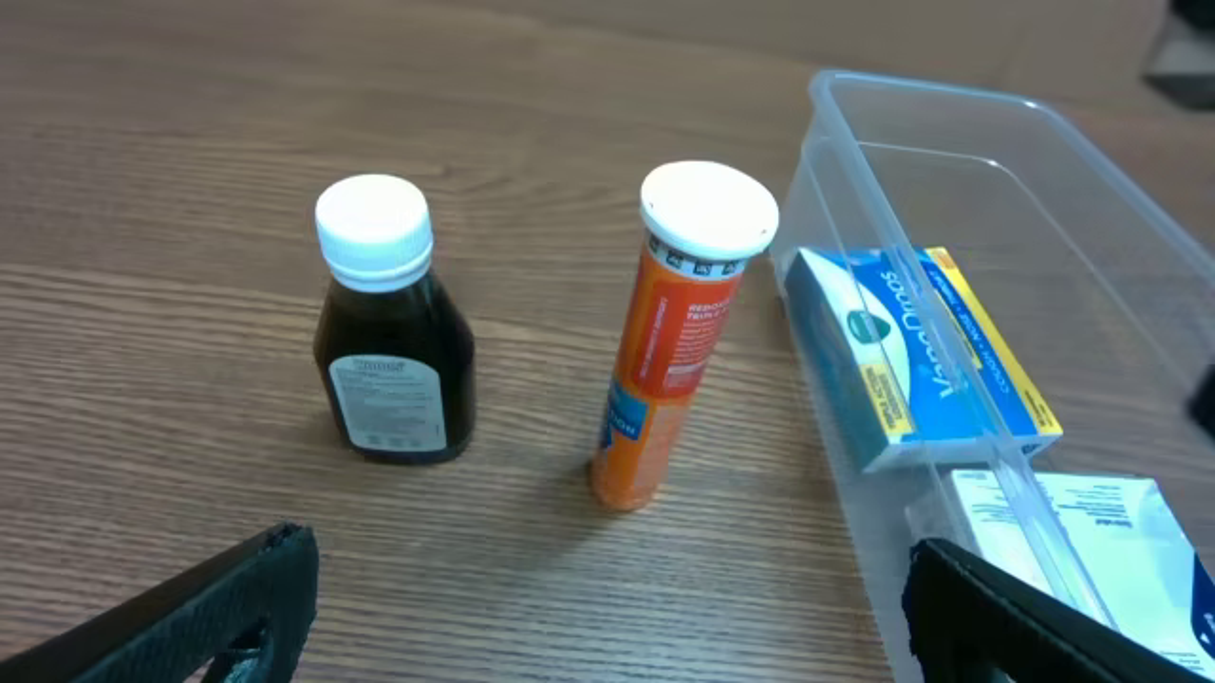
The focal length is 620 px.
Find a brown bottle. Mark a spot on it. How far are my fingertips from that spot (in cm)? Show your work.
Where the fingertips would meet: pixel (603, 561), depth ≈ 9.5 cm
Brown bottle: pixel (393, 338), depth ≈ 18.6 cm
Forward = object depth - fingertip depth = 18.6 - 9.5 = 9.1 cm
Right of the fingertips ≈ -6.4 cm
Down from the fingertips ≈ -3.5 cm
Straight-line distance = sqrt(forward^2 + right^2 + down^2) = sqrt(9.1^2 + (-6.4)^2 + (-3.5)^2) = 11.7 cm
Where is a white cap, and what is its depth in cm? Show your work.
Location: (373, 215)
Edges: (373, 175), (373, 291)
Size in the image = 291 - 175 = 116 px
Physical size ≈ 3.3 cm
Depth = focal length * physical size / size in the image = 620 * 3.3 / 116 = 17.6 cm
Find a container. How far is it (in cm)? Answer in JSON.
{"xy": [710, 211], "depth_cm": 14.4}
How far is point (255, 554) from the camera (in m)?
0.080
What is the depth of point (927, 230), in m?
0.380
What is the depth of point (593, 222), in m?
0.354
